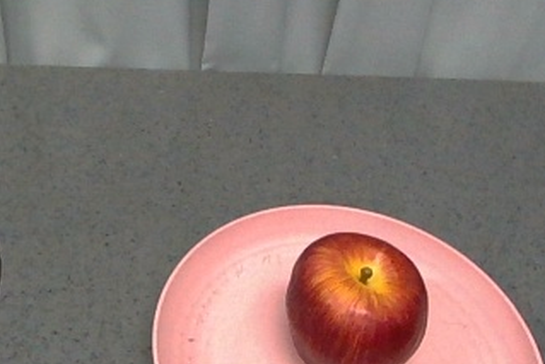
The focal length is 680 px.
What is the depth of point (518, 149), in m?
0.621
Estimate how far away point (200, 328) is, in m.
0.415
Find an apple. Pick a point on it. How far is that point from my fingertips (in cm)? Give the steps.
Where the fingertips would meet: at (283, 245), depth ≈ 10.2 cm
Apple: at (356, 310), depth ≈ 35.8 cm
Forward = object depth - fingertip depth = 35.8 - 10.2 = 25.6 cm
Right of the fingertips ≈ 6.4 cm
Down from the fingertips ≈ 8.1 cm
Distance = sqrt(forward^2 + right^2 + down^2) = sqrt(25.6^2 + 6.4^2 + 8.1^2) = 27.6 cm
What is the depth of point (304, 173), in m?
0.569
